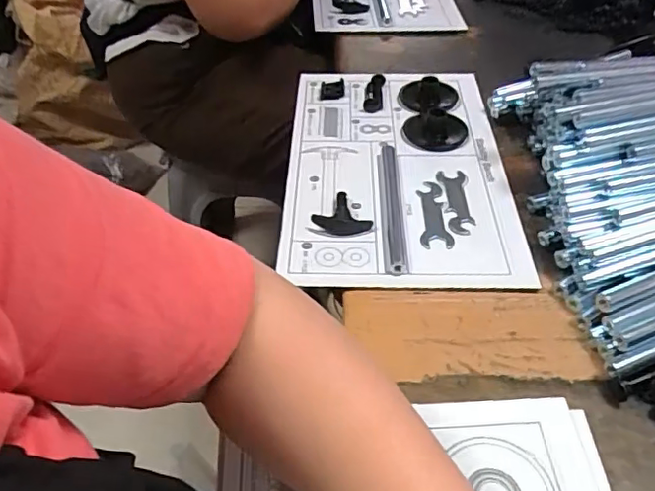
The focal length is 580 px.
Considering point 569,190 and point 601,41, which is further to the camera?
point 601,41

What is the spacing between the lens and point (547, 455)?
1.181 feet

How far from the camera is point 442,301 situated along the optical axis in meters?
0.482

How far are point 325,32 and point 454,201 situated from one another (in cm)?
43.3

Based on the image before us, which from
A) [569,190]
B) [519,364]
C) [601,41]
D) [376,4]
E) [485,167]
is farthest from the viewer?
[376,4]

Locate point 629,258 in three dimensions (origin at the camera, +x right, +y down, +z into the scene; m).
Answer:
(0.245, 0.011, 0.465)

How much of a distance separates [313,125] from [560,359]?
1.268 feet

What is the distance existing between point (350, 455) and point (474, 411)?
0.144 metres

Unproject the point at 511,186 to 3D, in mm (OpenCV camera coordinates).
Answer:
(191, -61, 596)

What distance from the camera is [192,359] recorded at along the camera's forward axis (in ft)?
0.878

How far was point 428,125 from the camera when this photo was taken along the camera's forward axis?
2.161 feet

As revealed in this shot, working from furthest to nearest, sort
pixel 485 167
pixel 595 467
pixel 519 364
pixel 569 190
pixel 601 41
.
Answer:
1. pixel 601 41
2. pixel 485 167
3. pixel 569 190
4. pixel 519 364
5. pixel 595 467

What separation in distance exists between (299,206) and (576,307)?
0.859ft

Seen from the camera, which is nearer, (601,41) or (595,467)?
(595,467)

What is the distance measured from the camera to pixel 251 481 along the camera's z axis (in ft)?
1.134

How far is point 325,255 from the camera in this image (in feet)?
1.705

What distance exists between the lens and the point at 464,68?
2.620ft

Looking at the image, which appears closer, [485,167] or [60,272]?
[60,272]

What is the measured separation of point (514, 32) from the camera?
0.855 metres

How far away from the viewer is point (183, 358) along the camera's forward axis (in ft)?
0.866

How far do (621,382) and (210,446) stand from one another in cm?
56.3

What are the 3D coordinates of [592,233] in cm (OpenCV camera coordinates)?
(22.4, -1.0, 48.5)

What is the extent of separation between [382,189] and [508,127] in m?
0.198
